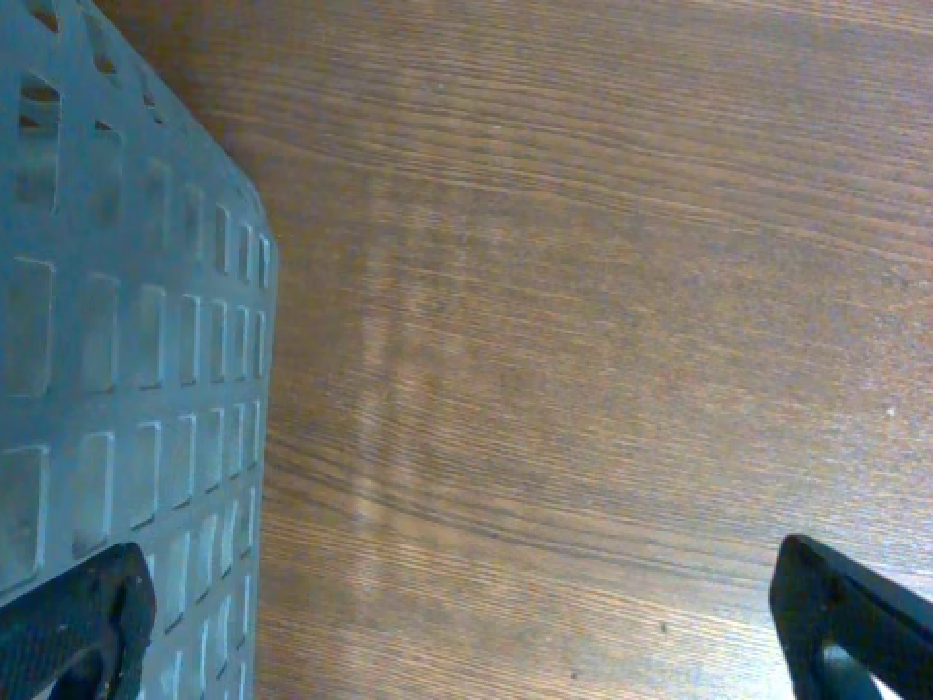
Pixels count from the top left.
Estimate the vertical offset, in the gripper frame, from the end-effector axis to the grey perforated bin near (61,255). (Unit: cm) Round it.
up: 3 cm
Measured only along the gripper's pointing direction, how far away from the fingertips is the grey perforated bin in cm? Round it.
roughly 6 cm
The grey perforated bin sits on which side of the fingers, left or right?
left
